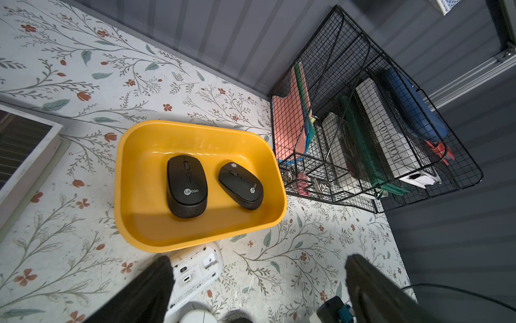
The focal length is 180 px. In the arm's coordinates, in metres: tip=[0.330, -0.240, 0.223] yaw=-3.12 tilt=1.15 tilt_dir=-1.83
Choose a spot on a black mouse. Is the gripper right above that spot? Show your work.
Black mouse: pixel (187, 185)
Spot straight below the gripper: (181, 281)
Gap right in the image ≈ -0.020 m (measured parallel to the ground, though from here the point appears right of the landing spot)
Gap up in the image ≈ 0.113 m
Image right, in the arm's axes = (cos(yaw), sin(yaw)) = (cos(-3.12), sin(-3.12)) = (-1.000, -0.022)
Image up, in the arm's axes = (-sin(yaw), cos(yaw)) = (0.022, -1.000)
Move = gap right × image right + gap up × image up = -0.020 × (-1.000, -0.022) + 0.113 × (0.022, -1.000) = (0.022, -0.113) m
Goal = tip + move = (0.330, -0.240) + (0.022, -0.113) = (0.352, -0.353) m
Length of the move = √(0.022² + (-0.113)²) = 0.115 m
Lined up (within 0.02 m)? 0.115 ≥ 0.02, so no
